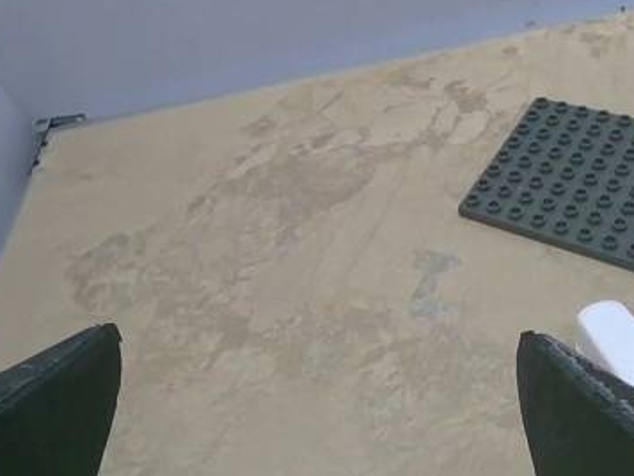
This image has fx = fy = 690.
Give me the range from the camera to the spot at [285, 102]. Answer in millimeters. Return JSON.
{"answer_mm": 630}
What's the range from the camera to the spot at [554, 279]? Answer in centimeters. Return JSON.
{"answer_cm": 42.5}
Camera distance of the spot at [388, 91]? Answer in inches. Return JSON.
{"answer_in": 23.6}
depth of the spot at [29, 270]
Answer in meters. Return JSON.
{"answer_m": 0.564}
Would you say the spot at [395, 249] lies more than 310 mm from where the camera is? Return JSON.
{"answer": true}
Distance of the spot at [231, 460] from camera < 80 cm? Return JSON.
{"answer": true}
